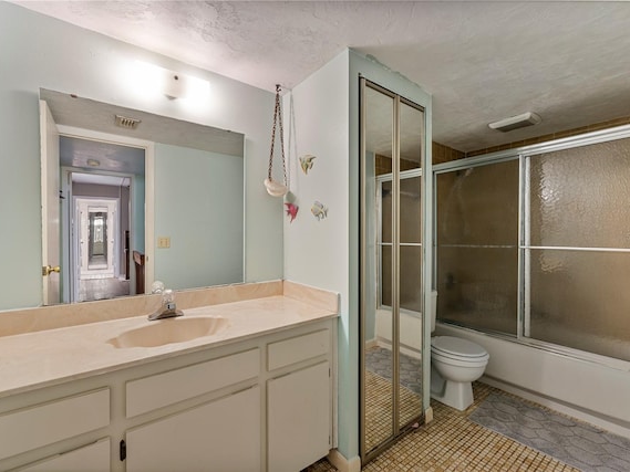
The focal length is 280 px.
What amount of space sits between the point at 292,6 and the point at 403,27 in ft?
1.67

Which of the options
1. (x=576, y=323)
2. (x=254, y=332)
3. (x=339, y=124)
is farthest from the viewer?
(x=576, y=323)

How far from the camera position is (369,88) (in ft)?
5.03

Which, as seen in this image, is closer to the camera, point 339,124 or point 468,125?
point 339,124

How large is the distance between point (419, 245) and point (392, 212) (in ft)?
1.21

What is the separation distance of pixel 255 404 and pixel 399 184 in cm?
141

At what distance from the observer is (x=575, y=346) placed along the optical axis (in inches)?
82.5

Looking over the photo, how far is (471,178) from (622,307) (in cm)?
143

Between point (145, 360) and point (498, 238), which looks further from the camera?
point (498, 238)

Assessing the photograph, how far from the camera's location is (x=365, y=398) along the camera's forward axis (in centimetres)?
152

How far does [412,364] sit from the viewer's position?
1.81m

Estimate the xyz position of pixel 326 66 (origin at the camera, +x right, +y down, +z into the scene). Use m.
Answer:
(0.06, -0.94, 1.55)

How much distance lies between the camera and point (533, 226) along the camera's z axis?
2325 mm

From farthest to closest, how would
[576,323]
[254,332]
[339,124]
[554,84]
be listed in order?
[576,323] > [554,84] > [339,124] > [254,332]

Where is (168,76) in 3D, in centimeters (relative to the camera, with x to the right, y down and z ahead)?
(-78, -84, 146)

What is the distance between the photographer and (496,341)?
2334mm

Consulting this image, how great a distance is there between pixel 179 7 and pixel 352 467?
90.2 inches

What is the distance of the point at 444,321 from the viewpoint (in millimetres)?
2792

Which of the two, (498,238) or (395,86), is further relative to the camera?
(498,238)

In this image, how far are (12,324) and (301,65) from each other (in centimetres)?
180

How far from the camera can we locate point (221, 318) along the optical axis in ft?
4.59

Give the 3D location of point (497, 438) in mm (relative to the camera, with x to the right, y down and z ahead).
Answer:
(1123, 1246, 1725)

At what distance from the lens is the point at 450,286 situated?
112 inches
